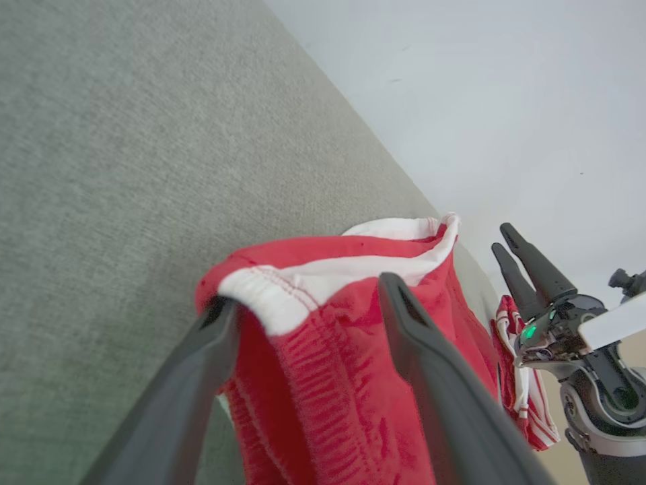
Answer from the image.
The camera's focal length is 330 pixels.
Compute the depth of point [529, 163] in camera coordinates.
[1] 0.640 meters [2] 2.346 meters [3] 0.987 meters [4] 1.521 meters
[1]
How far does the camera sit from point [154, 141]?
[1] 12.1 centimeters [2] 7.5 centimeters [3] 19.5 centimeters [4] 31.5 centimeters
[1]
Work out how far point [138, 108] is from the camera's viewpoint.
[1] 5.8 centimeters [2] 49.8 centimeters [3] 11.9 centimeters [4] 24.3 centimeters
[3]
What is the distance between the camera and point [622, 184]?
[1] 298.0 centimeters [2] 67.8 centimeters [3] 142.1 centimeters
[2]
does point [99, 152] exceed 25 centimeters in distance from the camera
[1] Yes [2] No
[2]
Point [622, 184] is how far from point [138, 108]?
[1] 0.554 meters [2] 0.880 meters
[2]
